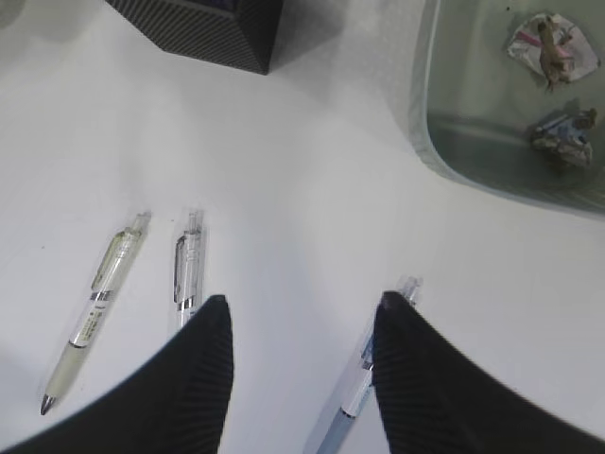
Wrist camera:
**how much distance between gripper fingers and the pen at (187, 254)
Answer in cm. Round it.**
20 centimetres.

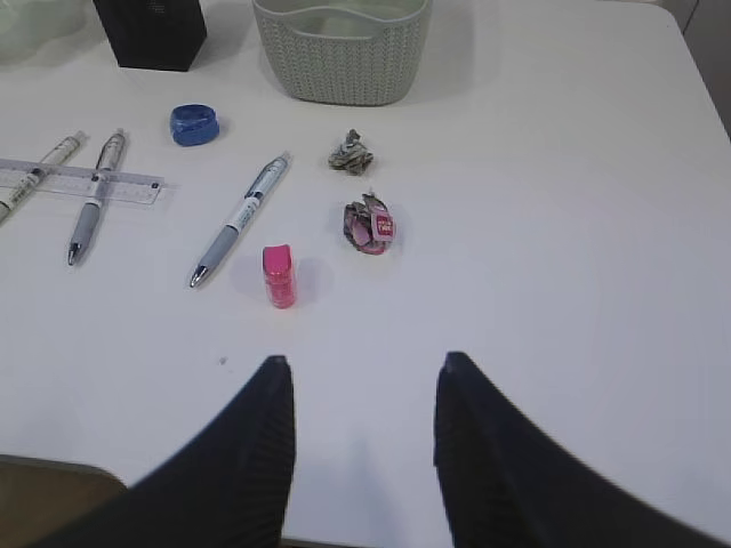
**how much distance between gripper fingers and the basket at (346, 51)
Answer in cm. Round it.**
40 centimetres.

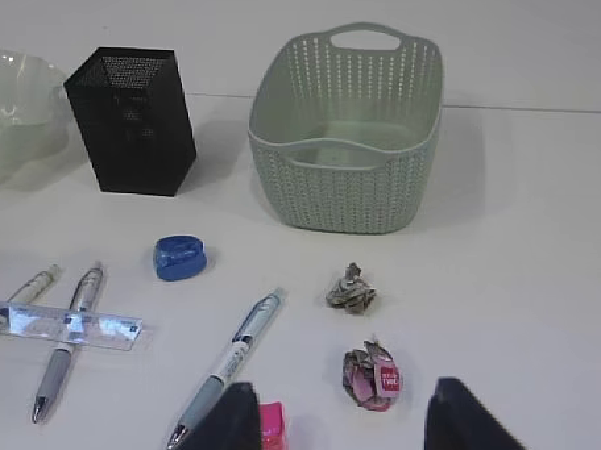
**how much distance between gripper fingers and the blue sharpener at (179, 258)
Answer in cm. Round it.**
41 centimetres.

